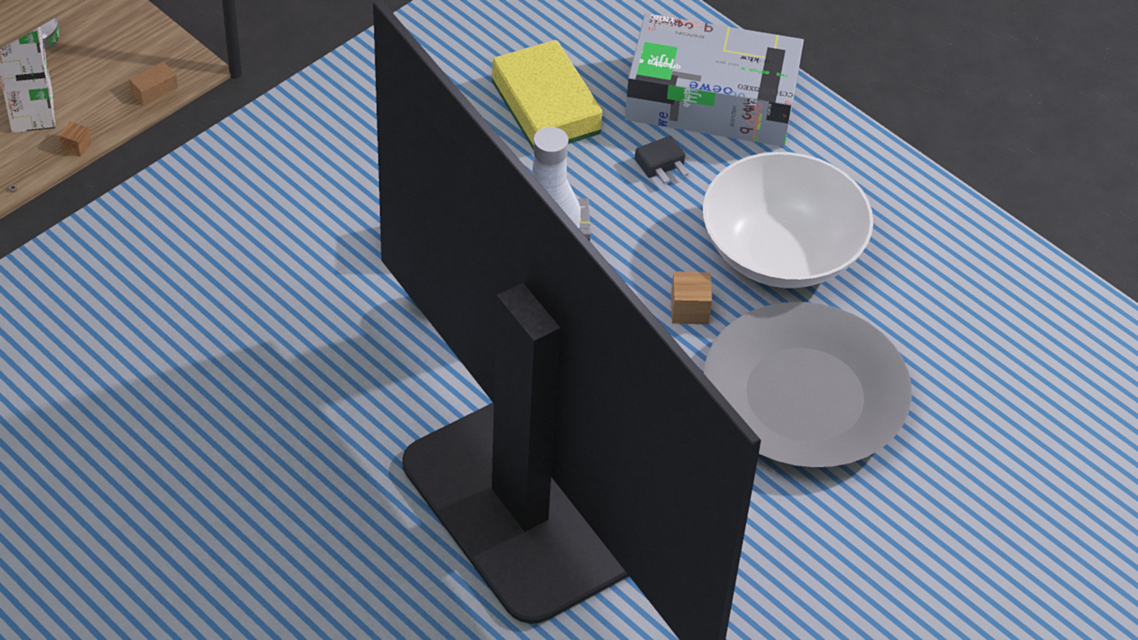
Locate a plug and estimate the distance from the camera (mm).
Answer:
[661,158], 2329 mm

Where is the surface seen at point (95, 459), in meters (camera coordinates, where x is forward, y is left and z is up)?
(2.091, 0.426, -0.125)

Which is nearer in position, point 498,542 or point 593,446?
point 593,446

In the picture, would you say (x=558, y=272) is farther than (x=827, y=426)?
No

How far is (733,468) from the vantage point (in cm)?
168.2

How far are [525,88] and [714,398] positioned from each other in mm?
772

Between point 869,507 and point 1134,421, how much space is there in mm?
277

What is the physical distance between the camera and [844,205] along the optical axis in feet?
7.493

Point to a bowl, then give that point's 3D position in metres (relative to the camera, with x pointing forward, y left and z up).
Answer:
[787, 218], at (2.304, -0.216, 0.100)

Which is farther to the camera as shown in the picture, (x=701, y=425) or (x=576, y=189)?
(x=576, y=189)

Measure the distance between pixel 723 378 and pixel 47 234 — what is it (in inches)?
26.39

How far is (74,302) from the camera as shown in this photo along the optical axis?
2.205m

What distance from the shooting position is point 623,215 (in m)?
2.304

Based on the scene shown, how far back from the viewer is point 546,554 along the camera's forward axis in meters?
2.035

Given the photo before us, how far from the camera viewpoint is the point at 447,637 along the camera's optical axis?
198.9 centimetres

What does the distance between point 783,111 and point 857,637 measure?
585 mm

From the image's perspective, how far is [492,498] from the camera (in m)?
2.070

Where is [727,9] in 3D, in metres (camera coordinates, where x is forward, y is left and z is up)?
(3.636, -0.248, 0.486)

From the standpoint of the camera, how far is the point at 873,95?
3529 mm
